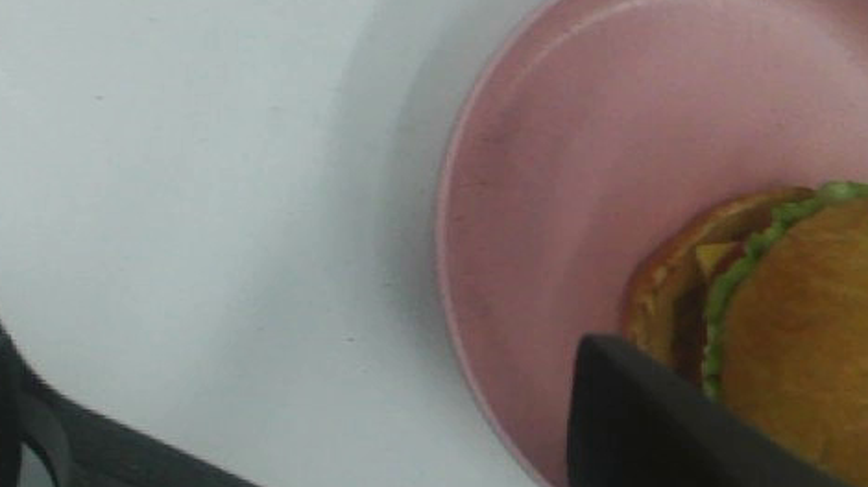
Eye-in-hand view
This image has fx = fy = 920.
Input: For the burger at <800, 318>, what's the left/right correction for the gripper? No need to be exact.
Output: Right: 137 mm
Input: Measure the sideways offset of the round pink plate at <593, 163> from the jaws. No need to be exact.
Output: Right: 108 mm
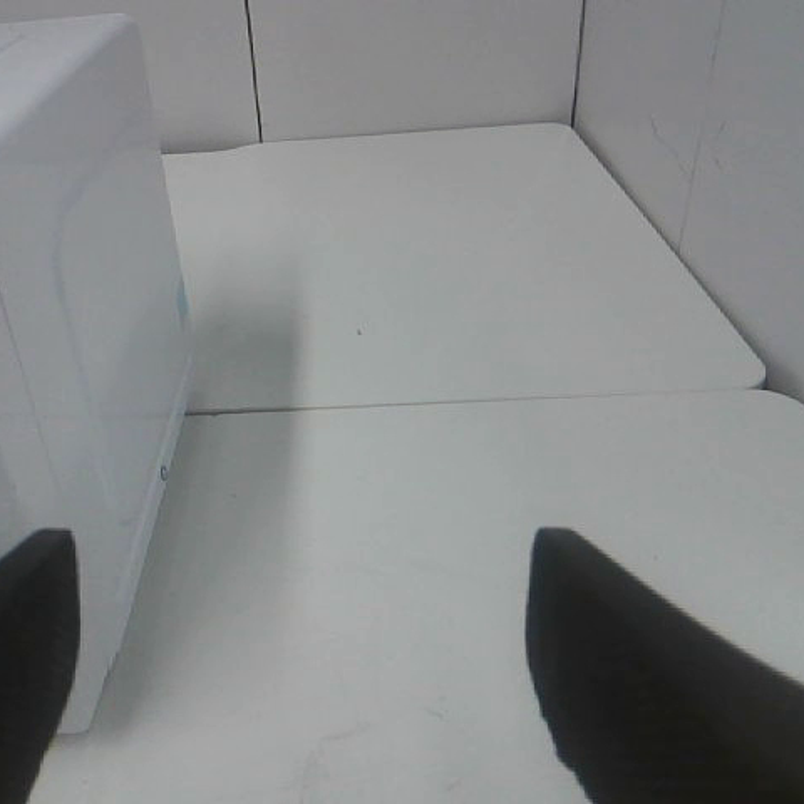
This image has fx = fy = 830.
Input: For the microwave at <20, 252>, what's the left/right correction for the gripper? No need to be exact.
Output: Left: 94 mm
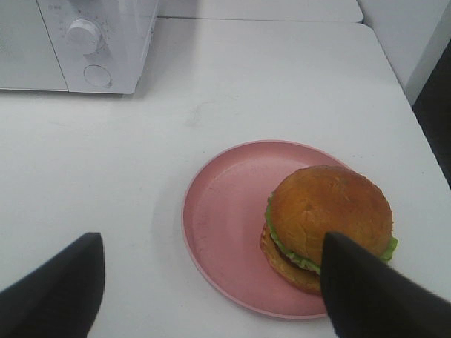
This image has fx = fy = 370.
Input: For the round pink plate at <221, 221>, what's the left/right correction for the gripper? No need to be exact.
Output: Right: 13 mm
